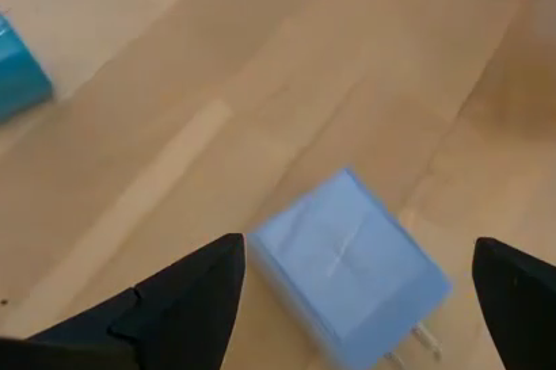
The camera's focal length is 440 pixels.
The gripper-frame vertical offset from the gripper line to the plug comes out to 0.019 m down.
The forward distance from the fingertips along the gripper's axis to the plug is 0.024 m.
